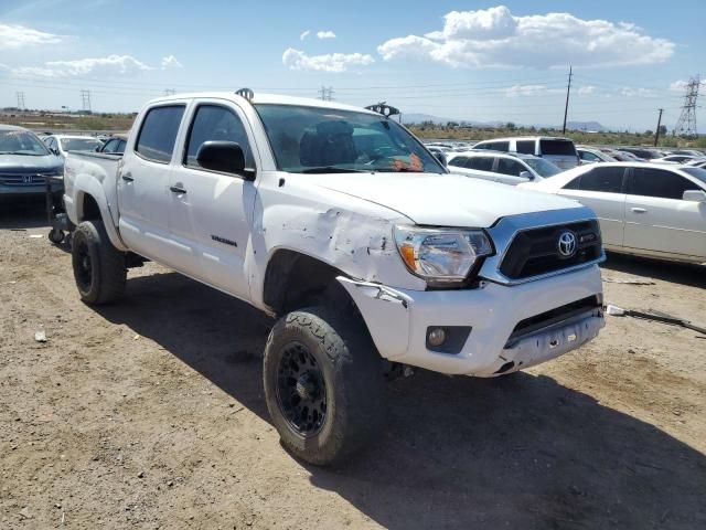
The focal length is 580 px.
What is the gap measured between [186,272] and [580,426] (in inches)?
121

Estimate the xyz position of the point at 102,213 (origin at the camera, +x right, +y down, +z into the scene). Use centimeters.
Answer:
(-239, -49, 548)

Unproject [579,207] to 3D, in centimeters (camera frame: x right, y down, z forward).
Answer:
(134, -34, 341)

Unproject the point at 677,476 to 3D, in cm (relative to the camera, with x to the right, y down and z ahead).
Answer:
(185, 120, 329)

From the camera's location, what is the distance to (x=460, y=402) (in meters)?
4.15

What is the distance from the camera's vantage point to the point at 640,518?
292 centimetres

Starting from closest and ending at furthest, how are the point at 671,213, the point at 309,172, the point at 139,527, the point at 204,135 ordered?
the point at 139,527 → the point at 309,172 → the point at 204,135 → the point at 671,213

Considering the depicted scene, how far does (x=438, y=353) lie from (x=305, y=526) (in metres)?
1.05

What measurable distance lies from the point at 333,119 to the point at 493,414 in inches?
92.8

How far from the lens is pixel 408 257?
2748mm

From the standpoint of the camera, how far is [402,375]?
333cm

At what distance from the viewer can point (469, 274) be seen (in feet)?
9.09

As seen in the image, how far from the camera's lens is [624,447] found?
359cm

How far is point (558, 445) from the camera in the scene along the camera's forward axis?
11.8 feet

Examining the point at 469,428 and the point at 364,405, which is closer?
the point at 364,405

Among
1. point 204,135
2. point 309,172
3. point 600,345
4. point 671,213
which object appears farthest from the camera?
point 671,213

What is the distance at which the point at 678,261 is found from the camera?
8.17 m

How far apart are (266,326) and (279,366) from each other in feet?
7.47

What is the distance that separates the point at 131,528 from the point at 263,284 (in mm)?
1481

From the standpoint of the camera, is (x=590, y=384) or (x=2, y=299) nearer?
(x=590, y=384)

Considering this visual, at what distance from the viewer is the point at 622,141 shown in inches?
2714

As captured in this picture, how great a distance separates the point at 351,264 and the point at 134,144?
317cm

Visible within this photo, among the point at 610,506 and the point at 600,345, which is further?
the point at 600,345
